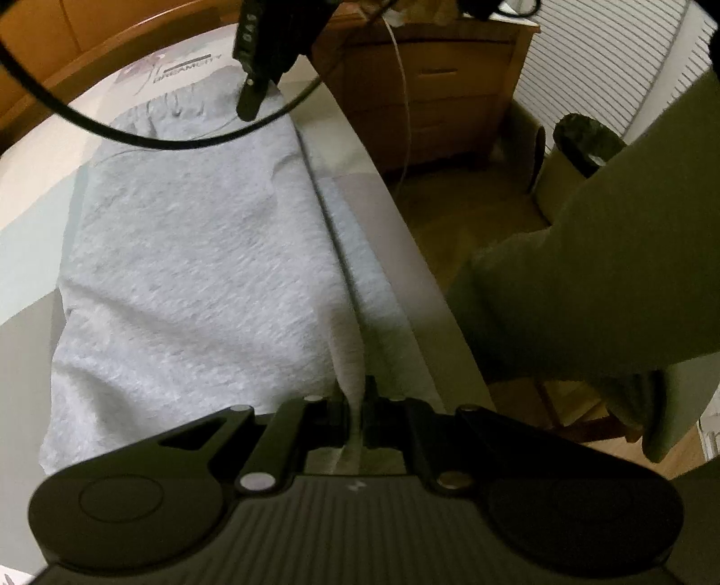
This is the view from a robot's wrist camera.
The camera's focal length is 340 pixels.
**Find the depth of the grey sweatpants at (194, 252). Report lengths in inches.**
7.3 inches.

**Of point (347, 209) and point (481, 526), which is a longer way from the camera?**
Point (347, 209).

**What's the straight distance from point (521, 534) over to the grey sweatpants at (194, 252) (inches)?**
8.0 inches.

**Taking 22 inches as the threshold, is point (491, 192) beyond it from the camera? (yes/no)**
Yes.

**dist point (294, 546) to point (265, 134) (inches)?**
10.1 inches.

